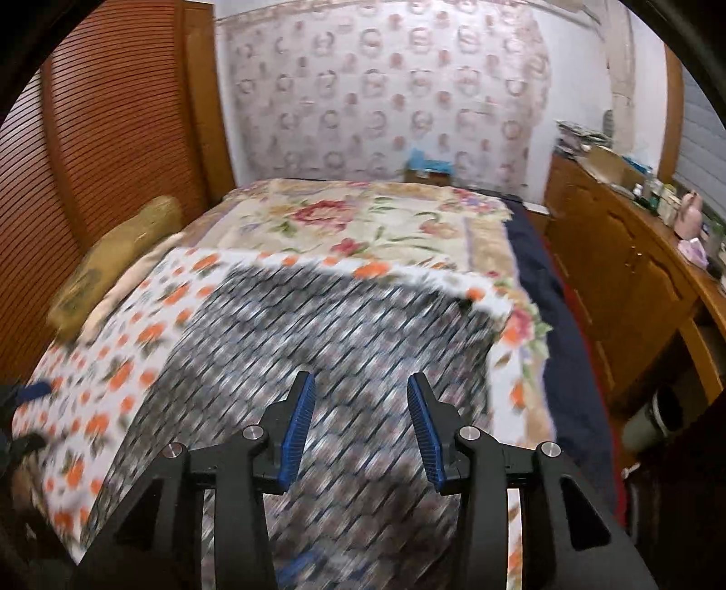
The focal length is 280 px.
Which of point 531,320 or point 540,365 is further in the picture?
point 531,320

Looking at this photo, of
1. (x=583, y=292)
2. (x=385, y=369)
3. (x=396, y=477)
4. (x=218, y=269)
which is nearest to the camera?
(x=396, y=477)

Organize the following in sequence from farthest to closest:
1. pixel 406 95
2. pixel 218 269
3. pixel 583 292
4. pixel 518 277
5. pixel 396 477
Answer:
1. pixel 406 95
2. pixel 583 292
3. pixel 518 277
4. pixel 218 269
5. pixel 396 477

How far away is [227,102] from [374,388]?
2.348 metres

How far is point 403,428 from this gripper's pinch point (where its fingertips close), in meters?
0.082

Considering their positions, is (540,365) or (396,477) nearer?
(396,477)

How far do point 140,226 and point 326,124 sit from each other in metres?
1.688

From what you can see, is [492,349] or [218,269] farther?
[218,269]

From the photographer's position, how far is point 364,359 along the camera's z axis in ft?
0.748

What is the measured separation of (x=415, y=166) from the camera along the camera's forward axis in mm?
1609

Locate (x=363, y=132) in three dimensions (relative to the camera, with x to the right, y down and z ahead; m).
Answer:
(0.020, -1.194, 1.608)

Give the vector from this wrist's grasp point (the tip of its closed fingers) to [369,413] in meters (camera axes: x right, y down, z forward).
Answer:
(0.005, 0.037, 0.069)

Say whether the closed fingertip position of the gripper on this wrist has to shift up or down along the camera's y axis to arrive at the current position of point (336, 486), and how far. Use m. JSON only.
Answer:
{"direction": "down", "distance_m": 0.080}

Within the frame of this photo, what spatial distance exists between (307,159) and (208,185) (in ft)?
2.936

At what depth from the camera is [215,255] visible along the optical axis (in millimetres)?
363

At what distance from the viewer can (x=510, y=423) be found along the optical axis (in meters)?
0.181

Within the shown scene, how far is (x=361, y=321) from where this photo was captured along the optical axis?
0.833 feet

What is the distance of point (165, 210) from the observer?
0.369 meters

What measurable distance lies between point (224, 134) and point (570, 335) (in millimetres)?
2361

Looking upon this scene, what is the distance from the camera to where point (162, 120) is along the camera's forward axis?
2.396ft

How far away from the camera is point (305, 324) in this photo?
258mm

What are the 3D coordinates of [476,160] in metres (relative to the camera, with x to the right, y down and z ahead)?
(0.762, -0.995, 1.546)

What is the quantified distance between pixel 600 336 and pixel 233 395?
1.465 meters

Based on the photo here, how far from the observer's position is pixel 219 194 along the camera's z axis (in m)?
1.246

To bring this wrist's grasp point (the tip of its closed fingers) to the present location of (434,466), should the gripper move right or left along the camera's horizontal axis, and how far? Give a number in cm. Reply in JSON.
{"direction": "right", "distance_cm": 2.0}

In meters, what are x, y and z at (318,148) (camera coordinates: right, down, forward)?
(-0.294, -1.151, 1.735)

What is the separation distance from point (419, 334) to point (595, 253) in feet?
4.673
